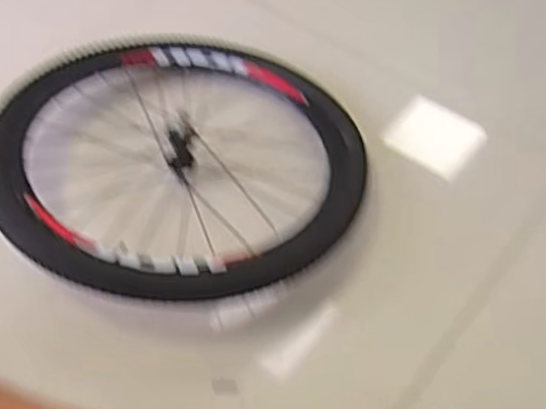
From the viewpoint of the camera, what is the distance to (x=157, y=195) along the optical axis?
0.95m

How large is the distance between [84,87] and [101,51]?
9.3 cm

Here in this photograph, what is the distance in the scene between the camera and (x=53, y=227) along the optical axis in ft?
2.74

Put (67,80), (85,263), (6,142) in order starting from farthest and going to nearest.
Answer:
(67,80) → (6,142) → (85,263)

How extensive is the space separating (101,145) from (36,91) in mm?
143

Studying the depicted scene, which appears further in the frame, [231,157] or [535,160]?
[535,160]

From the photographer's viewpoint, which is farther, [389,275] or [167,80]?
[167,80]

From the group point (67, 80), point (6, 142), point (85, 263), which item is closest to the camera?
point (85, 263)

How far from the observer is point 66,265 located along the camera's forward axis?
0.81 meters

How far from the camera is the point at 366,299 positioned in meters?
0.97

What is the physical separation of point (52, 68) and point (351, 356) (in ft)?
2.04

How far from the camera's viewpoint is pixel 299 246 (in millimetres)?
883

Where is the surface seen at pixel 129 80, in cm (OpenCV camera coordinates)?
(-22.7, -19.7, 108.7)

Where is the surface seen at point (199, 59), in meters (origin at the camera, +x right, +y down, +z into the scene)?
(-0.121, -0.239, 1.131)

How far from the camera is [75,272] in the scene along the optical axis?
0.81m

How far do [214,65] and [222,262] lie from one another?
1.382 feet

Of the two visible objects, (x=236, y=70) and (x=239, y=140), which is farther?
(x=236, y=70)

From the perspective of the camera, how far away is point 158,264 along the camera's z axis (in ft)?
2.67

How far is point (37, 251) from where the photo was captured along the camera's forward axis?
2.679 ft

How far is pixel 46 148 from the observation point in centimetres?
94.4

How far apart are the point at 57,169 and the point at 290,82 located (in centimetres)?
39.5

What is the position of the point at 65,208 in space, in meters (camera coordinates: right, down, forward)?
(-0.271, 0.006, 0.897)

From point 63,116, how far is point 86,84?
0.245 ft
